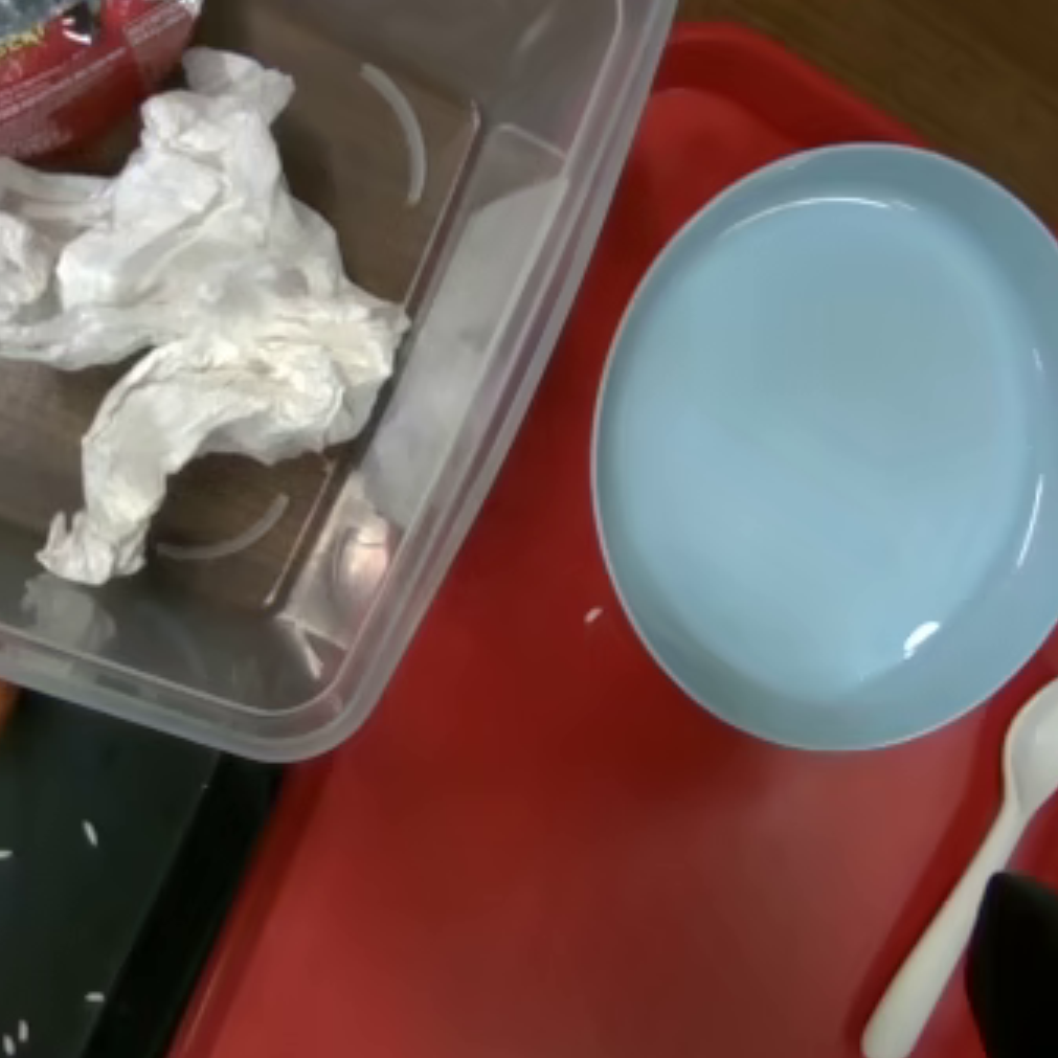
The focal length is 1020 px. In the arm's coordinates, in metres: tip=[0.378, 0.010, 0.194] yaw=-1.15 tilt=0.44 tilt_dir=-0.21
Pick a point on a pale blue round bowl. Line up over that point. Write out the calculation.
Pale blue round bowl: at (855, 406)
Going straight down, the gripper lands at: (334, 680)
Gap right in the image ≈ 0.180 m
Gap up in the image ≈ 0.060 m
Image right, in the arm's axes = (cos(yaw), sin(yaw)) = (cos(-1.15), sin(-1.15)) = (0.408, -0.913)
Image up, in the arm's axes = (-sin(yaw), cos(yaw)) = (0.913, 0.408)
Move = gap right × image right + gap up × image up = 0.180 × (0.408, -0.913) + 0.060 × (0.913, 0.408) = (0.128, -0.140) m
Goal = tip + move = (0.378, 0.010) + (0.128, -0.140) = (0.506, -0.130) m
Distance to move = √(0.128² + (-0.140)²) = 0.190 m
Already lined up (within 0.02 m)? 0.190 ≥ 0.02, so no
